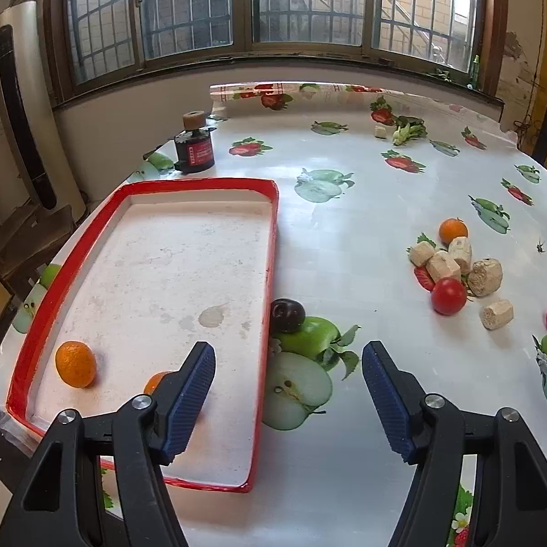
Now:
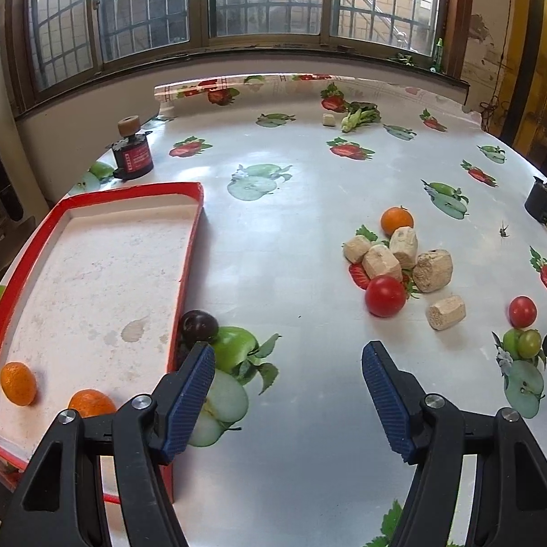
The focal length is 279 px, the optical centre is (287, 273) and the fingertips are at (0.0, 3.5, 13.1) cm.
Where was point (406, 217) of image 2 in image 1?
[462, 227]
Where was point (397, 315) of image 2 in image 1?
[457, 314]
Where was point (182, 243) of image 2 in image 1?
[258, 237]
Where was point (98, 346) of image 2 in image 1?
[173, 330]
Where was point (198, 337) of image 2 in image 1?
[289, 324]
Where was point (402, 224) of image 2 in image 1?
[459, 234]
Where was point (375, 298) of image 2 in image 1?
[441, 297]
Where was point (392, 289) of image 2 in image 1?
[456, 290]
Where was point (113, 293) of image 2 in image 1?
[187, 279]
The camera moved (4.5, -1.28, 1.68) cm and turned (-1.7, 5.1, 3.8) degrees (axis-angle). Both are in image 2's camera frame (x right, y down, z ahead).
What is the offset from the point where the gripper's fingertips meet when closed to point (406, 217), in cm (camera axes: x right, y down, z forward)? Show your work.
In image 1: (462, 227)
Lens distortion: too large to triangulate
Estimated depth ~ 25.5 cm
Right of the camera ~ 11.8 cm
Down from the camera ~ -5.6 cm
Offset = (right, down, depth) - fingertips = (11.8, -5.6, 25.5) - (0.0, 3.5, 13.1) = (11.8, -9.1, 12.4) cm
Would closing now pinch that exact spot? no
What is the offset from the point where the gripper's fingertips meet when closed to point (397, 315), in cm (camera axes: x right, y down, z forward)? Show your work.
In image 1: (457, 314)
Lens distortion: too large to triangulate
Estimated depth ~ 21.4 cm
Right of the camera ~ 9.0 cm
Down from the camera ~ 3.4 cm
Offset = (right, down, depth) - fingertips = (9.0, 3.4, 21.4) - (0.0, 3.5, 13.1) = (9.0, -0.1, 8.3) cm
Would closing now pinch that exact spot? no
